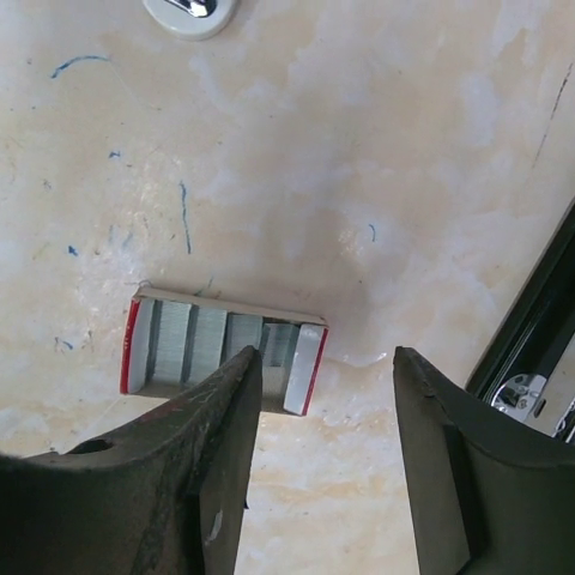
The side-to-side move that centers the gripper on the small red-edged box located at (181,336) is two inches to the left.
Measured from the camera, the small red-edged box located at (181,336) is seven inches away.
